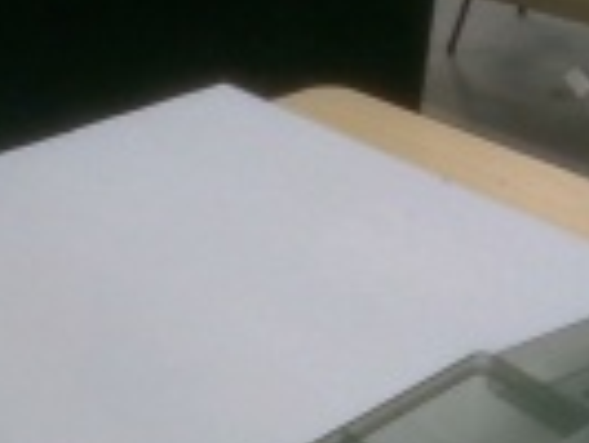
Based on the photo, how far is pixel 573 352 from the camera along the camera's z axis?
0.365m

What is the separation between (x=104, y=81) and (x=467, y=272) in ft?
2.092

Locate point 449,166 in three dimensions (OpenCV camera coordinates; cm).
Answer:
(9.2, -3.2, 60.3)

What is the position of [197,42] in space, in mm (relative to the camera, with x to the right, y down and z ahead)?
(-107, -192, 1062)

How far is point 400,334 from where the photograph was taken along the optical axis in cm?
41.1

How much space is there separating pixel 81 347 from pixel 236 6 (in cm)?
74.3

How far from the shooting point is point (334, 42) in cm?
118.9

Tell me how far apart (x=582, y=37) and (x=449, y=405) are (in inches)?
108.45

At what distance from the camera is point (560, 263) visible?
46.3 cm

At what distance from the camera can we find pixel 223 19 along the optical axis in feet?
3.532

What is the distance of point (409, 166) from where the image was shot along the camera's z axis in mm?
555

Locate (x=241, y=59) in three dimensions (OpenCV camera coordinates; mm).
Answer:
(-62, -179, 1109)

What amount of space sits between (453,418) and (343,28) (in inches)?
36.09

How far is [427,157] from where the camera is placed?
0.613m

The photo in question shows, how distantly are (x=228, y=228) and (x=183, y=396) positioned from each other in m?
0.137

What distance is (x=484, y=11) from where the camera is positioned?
3.125m

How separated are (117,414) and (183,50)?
74.4cm

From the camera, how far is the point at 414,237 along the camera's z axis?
48.4cm

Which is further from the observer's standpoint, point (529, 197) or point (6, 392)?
point (529, 197)
